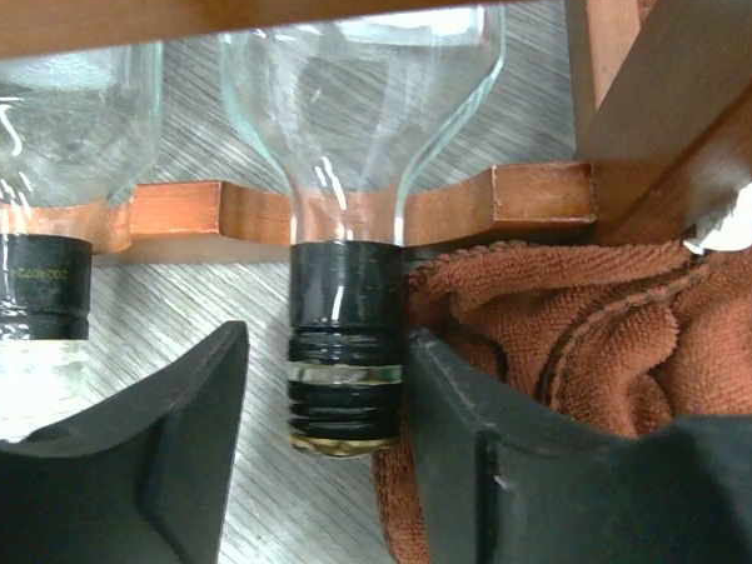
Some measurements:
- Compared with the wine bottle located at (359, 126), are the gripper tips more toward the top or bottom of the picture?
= bottom
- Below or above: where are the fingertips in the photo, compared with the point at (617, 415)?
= above
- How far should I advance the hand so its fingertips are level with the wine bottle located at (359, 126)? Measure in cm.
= 2.2
